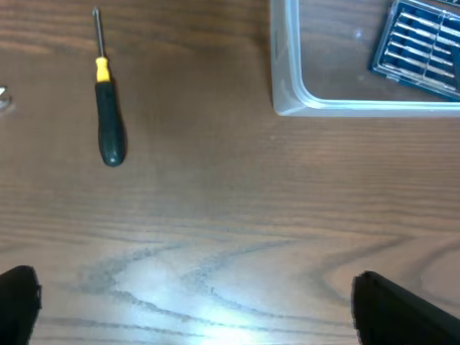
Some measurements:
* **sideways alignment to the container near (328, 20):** Right: 129 mm.
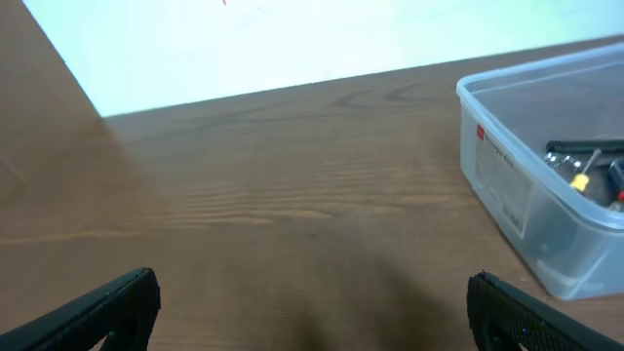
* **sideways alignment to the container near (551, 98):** Right: 229 mm.
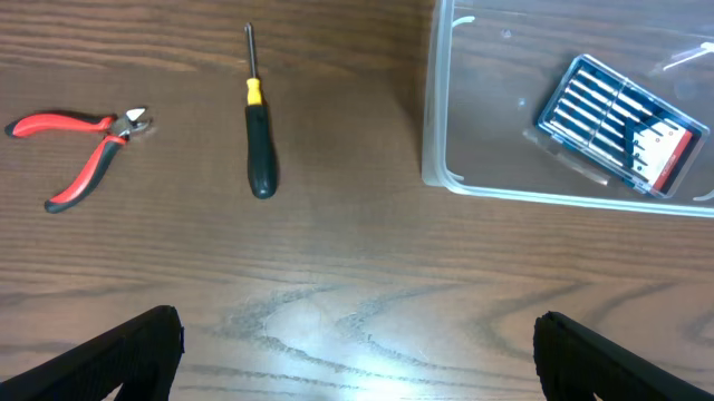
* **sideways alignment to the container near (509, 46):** Right: 134 mm.
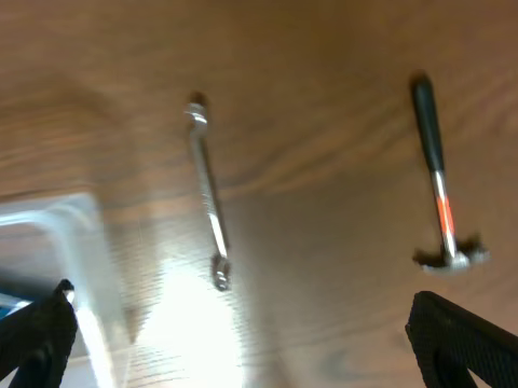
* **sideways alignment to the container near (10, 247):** Left: 198 mm.
